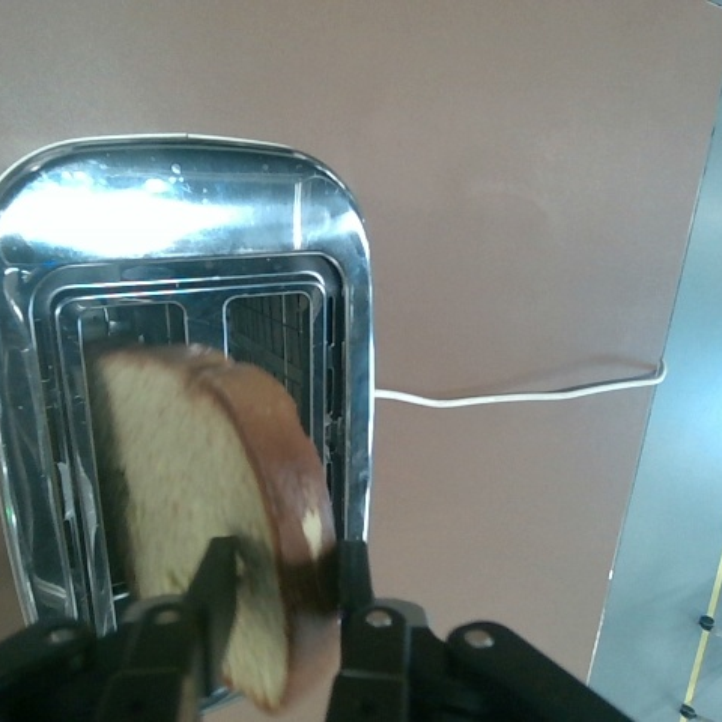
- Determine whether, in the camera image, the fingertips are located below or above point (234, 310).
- below
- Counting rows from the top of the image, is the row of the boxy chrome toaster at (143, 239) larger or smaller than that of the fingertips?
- smaller
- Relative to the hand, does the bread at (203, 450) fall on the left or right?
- left
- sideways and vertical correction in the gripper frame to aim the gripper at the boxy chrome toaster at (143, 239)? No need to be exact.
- 5 cm to the left and 10 cm up
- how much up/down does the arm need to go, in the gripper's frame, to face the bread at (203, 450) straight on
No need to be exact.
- 3 cm up
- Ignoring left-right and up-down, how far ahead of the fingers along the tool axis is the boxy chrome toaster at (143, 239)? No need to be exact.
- 5 cm
